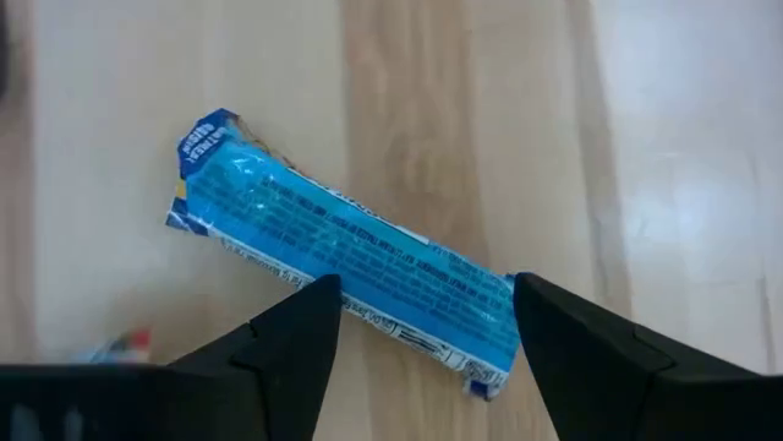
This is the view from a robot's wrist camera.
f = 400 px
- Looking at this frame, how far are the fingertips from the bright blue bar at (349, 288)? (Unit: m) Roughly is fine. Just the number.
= 0.02
